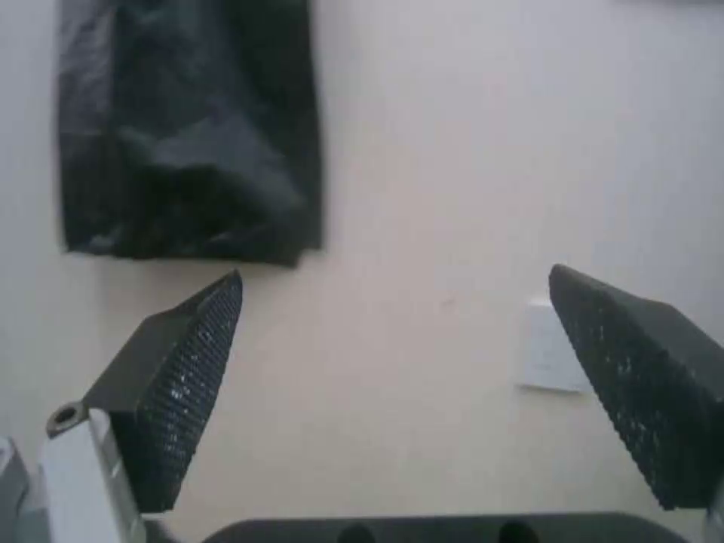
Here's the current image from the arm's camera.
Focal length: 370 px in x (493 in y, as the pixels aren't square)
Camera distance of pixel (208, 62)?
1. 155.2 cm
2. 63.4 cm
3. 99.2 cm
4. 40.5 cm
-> 4
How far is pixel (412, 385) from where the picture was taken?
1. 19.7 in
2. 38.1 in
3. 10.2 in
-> 1
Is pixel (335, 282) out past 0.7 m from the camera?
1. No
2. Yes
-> 1
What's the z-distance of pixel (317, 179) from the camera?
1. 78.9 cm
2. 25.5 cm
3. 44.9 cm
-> 3
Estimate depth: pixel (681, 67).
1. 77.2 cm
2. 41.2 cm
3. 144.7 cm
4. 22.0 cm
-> 2
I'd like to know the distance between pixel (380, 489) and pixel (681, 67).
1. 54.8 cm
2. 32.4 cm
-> 1
